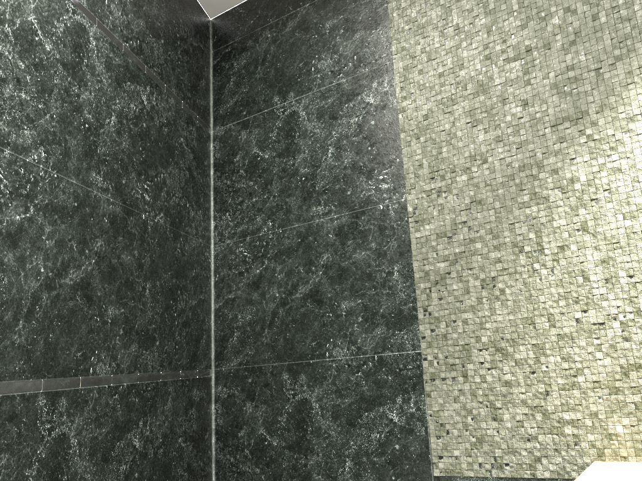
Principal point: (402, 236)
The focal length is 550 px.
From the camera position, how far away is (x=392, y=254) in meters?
2.00

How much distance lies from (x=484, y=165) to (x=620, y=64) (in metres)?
0.52

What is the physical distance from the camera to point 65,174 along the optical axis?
154cm

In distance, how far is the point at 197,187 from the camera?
2.41 m

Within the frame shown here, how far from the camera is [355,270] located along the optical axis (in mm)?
2078

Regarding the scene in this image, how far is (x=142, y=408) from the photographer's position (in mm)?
1808

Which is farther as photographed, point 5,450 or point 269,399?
point 269,399

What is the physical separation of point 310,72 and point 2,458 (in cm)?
172

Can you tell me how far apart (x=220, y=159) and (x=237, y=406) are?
1.12m

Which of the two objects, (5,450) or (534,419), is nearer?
(5,450)

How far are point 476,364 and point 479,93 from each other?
0.92 m

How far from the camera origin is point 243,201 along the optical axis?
8.02 ft

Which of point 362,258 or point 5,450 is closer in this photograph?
point 5,450

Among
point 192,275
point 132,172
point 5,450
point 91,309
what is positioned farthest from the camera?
point 192,275

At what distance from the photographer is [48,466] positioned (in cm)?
137

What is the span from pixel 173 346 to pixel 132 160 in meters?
0.70

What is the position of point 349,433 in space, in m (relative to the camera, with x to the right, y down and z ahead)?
(-0.19, 0.71, 1.98)

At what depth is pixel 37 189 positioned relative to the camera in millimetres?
1423

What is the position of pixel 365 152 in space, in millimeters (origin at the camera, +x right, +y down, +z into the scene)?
(-148, -328, 2136)

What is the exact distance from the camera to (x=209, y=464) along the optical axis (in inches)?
89.4

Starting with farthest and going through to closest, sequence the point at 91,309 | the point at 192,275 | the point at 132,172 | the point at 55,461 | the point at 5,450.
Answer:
the point at 192,275
the point at 132,172
the point at 91,309
the point at 55,461
the point at 5,450

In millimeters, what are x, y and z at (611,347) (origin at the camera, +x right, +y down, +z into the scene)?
(598, 320, 1572)

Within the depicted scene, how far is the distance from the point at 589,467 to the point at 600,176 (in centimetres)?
83
